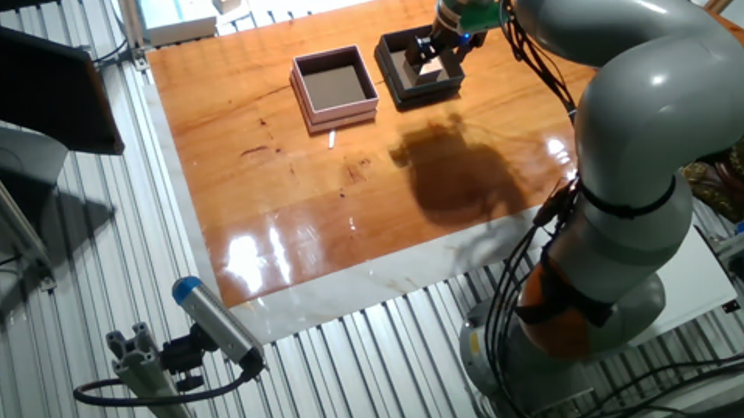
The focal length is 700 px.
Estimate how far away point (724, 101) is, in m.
0.70
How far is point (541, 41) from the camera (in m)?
0.88
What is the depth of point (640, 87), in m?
0.70
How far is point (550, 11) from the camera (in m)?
0.85
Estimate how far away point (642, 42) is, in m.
0.81
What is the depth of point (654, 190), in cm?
76.4
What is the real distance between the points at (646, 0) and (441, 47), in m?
0.48
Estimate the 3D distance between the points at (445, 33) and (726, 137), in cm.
56.1
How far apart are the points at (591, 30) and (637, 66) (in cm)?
12.0
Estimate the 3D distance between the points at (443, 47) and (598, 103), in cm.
54.4
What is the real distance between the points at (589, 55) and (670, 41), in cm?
11.2
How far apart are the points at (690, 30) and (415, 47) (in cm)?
54.7
